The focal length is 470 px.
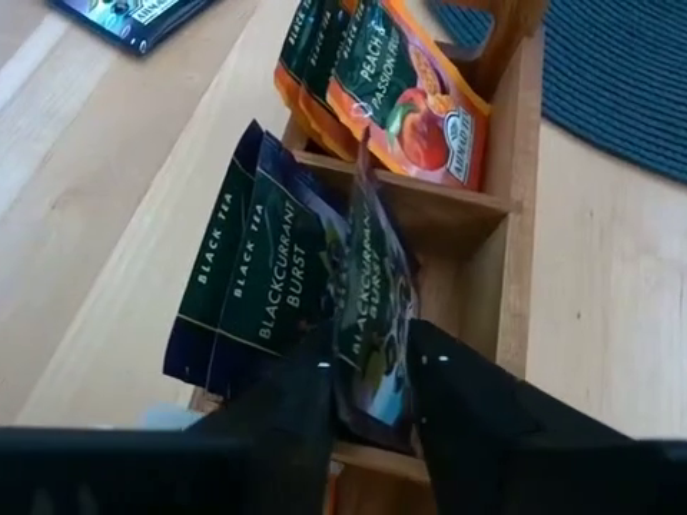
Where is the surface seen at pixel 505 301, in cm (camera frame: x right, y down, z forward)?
(4.4, 1.2, 12.7)

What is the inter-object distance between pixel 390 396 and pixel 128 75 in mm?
192

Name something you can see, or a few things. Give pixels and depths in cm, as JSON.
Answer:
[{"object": "dark sachets", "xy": [255, 263], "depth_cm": 10.9}, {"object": "orange peach sachets", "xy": [412, 93], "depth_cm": 15.5}, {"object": "wooden tray", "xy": [513, 158], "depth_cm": 14.7}]

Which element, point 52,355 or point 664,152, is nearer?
point 52,355

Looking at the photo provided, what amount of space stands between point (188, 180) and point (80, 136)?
0.175 feet

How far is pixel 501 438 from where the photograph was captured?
61 mm

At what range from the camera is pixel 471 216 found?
0.144 metres

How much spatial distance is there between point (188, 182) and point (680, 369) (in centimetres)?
20.2

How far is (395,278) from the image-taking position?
12.3 centimetres

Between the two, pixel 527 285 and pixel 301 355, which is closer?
pixel 301 355

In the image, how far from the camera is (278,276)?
4.38 inches

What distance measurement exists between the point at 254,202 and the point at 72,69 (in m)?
0.163

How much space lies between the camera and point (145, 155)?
193 mm

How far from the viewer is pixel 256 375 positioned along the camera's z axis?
0.105 metres

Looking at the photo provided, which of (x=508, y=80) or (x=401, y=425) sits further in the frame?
(x=508, y=80)

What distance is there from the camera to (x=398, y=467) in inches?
4.13

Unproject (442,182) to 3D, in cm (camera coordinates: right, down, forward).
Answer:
(3.2, -2.5, 15.4)

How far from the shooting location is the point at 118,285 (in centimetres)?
16.8
